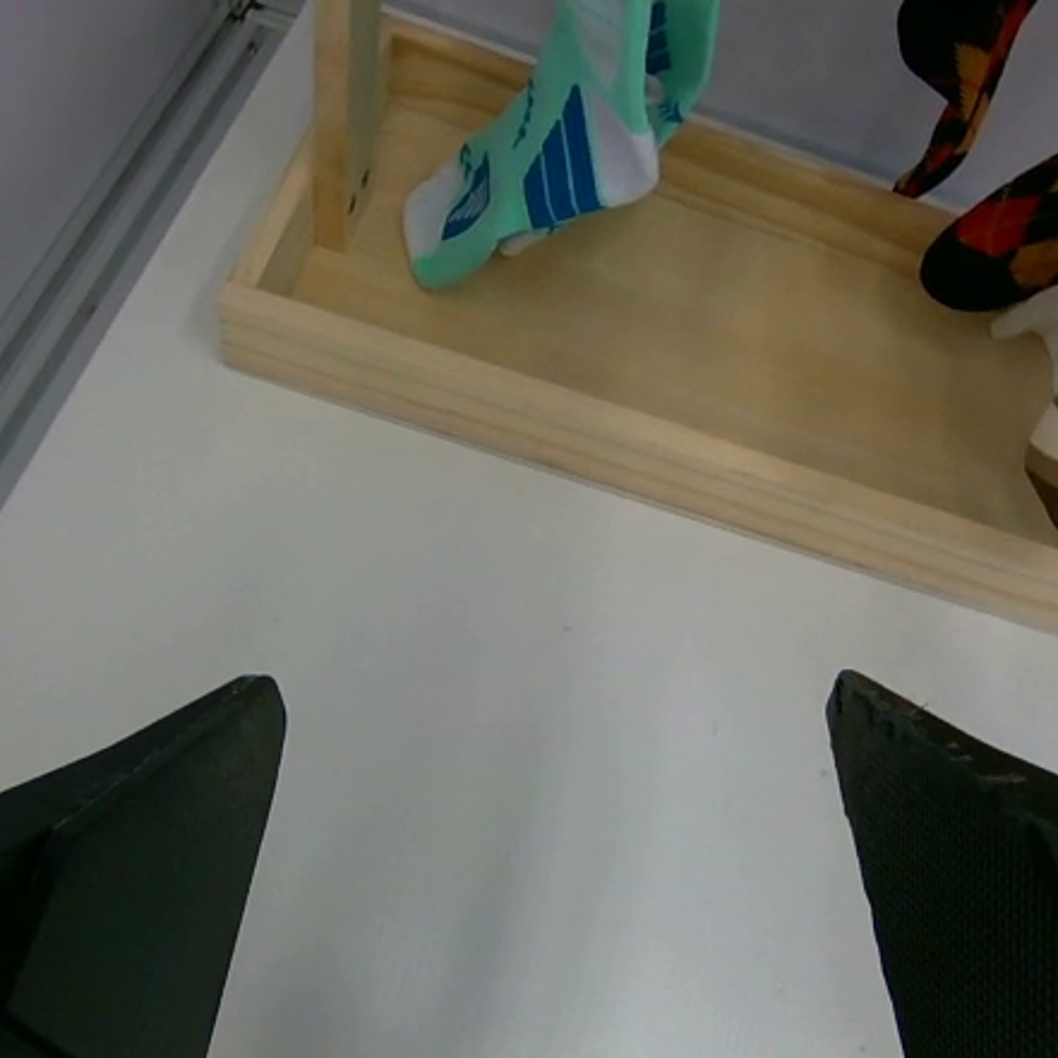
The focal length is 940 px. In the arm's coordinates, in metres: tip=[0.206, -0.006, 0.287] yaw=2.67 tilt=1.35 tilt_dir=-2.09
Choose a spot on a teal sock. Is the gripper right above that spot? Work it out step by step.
Teal sock: pixel (540, 157)
Going straight down, the gripper lands at: (415, 915)
Gap right in the image ≈ 0.025 m
Gap up in the image ≈ 0.298 m
Image right, in the arm's axes = (cos(yaw), sin(yaw)) = (cos(2.67), sin(2.67)) = (-0.891, 0.454)
Image up, in the arm's axes = (-sin(yaw), cos(yaw)) = (-0.454, -0.891)
Move = gap right * image right + gap up * image up = 0.025 * (-0.891, 0.454) + 0.298 * (-0.454, -0.891) = (-0.158, -0.254) m
Target = tip + move = (0.206, -0.006) + (-0.158, -0.254) = (0.048, -0.260) m
Distance to move = sqrt((-0.158)^2 + (-0.254)^2) = 0.299 m
Lined up (within 0.02 m)? 0.299 >= 0.02, so no
